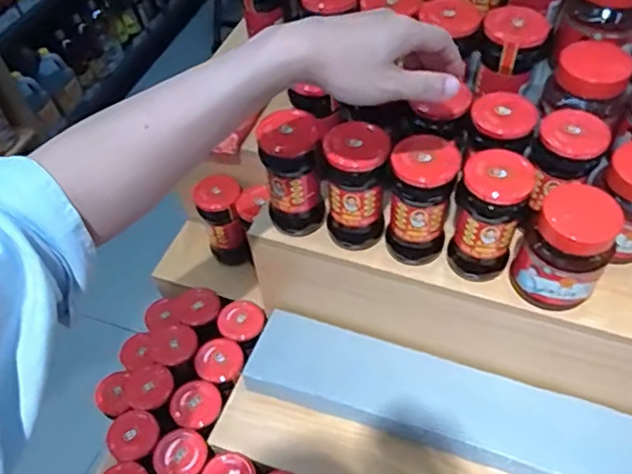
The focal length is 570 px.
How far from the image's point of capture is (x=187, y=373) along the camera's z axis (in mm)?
781

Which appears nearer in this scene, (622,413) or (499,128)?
(499,128)

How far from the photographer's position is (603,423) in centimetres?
66.8

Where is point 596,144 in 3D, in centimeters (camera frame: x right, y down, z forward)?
(27.2, -8.7, 55.6)

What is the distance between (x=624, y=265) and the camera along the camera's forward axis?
0.621 meters

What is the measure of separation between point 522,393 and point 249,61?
0.522 meters

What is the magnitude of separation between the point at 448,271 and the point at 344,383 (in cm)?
20.5

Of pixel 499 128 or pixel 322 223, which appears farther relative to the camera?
pixel 322 223

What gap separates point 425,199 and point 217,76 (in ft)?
0.811

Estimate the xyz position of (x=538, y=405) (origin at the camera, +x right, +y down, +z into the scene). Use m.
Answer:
(0.273, 0.209, 0.681)

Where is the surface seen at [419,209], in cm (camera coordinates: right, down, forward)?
(10.4, -2.5, 57.4)

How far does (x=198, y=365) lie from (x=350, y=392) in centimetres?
21.4

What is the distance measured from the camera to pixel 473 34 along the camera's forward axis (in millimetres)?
619

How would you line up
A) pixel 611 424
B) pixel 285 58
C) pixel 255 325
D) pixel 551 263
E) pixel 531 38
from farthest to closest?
pixel 255 325, pixel 611 424, pixel 531 38, pixel 551 263, pixel 285 58

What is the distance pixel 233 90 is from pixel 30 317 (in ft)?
0.634

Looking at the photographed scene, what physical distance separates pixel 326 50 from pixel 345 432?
485 millimetres

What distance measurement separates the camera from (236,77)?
1.307 feet

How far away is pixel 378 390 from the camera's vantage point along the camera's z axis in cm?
70.5

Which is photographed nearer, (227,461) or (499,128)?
(499,128)

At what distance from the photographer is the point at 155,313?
34.96 inches

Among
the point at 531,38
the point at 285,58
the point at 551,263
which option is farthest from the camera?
the point at 531,38

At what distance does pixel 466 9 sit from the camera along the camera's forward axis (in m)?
0.644

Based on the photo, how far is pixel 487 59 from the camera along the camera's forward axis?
630 millimetres
